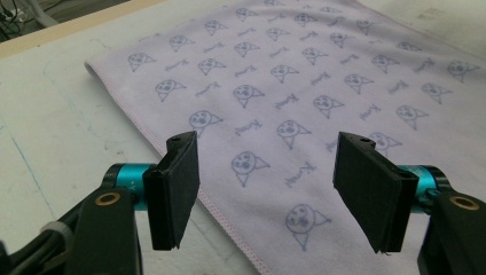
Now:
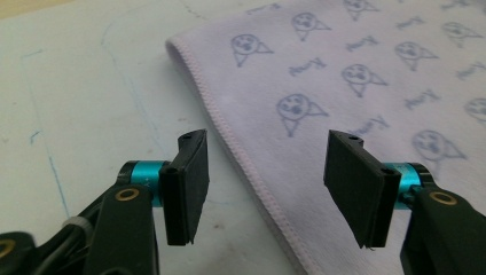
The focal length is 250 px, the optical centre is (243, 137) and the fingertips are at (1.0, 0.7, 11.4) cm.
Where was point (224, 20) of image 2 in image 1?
[124, 47]
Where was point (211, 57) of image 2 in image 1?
[116, 69]
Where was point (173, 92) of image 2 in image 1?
[93, 93]
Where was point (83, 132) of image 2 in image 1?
[34, 122]
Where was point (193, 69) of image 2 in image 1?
[101, 76]
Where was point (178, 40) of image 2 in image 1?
[91, 61]
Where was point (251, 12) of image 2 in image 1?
[141, 40]
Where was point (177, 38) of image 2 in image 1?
[90, 60]
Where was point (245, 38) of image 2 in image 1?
[138, 55]
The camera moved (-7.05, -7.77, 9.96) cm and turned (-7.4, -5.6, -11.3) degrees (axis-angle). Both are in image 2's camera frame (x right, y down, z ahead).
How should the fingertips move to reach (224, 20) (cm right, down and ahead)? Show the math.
In image 1: (124, 47)
Lens distortion: small
Corrected for the turn = (124, 47) rotated by (7.4, 5.6, 11.3) degrees = (170, -7)
Shift in x = 170 − 224 = -54 px
Pixels from centre = 170 − 243 = -73 px
Depth = (focal length × move right − pixels from centre × move ahead) ÷ shift = (250 × (-7.05) − (-73) × 9.96) ÷ (-54) = (-1762.5 − (-727.08)) ÷ (-54) = -1035.42 ÷ (-54) = 19.2 cm
Right of the camera ≈ -1.5 cm
Down from the camera ≈ -9.1 cm
Offset = (right, down, depth) − fingertips = (-1.5, -9.1, 19.2) − (1.0, 0.7, 11.4) = (-2.5, -9.8, 7.8) cm
Would the fingertips close on that exact spot? no
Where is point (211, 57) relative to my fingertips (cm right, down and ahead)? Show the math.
In image 1: (116, 69)
Lens distortion: small
Corrected for the turn = (116, 69) rotated by (7.4, 5.6, 11.3) degrees = (159, 15)
Shift in x = 159 − 211 = -52 px
Pixels from centre = 159 − 243 = -84 px
Depth = (focal length × move right − pixels from centre × move ahead) ÷ shift = (250 × (-7.05) − (-84) × 9.96) ÷ (-52) = (-1762.5 − (-836.64)) ÷ (-52) = -925.86 ÷ (-52) = 17.8 cm
Right of the camera = (x − centre x) × depth ÷ focal length = (211 − 243) × 17.8 ÷ 250 = -2.3 cm
Down from the camera = (y − centre y) × depth ÷ focal length = (57 − 137) × 17.8 ÷ 250 = -5.7 cm
Offset = (right, down, depth) − fingertips = (-2.3, -5.7, 17.8) − (1.0, 0.7, 11.4) = (-3.3, -6.4, 6.4) cm
Would the fingertips close on that exact spot? no
